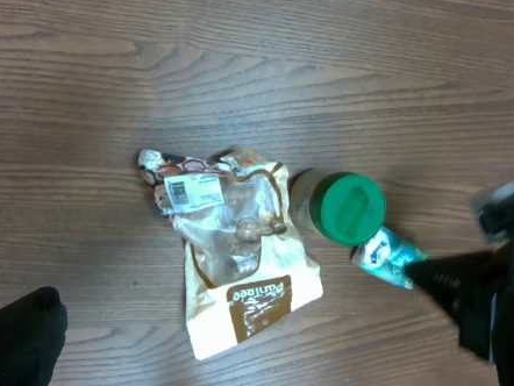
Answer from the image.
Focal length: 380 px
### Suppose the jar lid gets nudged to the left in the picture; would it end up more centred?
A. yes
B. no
A

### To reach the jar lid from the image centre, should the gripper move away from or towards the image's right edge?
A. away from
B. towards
B

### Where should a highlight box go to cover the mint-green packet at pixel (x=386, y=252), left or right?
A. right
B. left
A

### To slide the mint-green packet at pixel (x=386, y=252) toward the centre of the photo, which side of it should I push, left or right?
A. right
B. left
A

